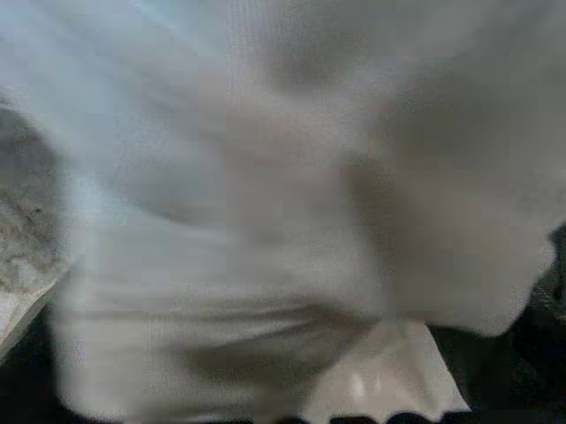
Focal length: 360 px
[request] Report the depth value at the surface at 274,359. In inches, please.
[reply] 2.4 inches.
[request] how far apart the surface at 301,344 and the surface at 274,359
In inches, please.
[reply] 0.2 inches.
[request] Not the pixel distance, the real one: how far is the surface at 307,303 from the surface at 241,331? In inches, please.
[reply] 0.5 inches.
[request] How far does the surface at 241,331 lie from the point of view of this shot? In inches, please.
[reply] 2.4 inches.
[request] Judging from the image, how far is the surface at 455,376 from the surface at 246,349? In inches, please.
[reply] 1.9 inches.
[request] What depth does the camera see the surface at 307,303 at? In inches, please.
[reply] 2.4 inches.
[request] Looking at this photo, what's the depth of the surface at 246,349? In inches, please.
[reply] 2.4 inches.
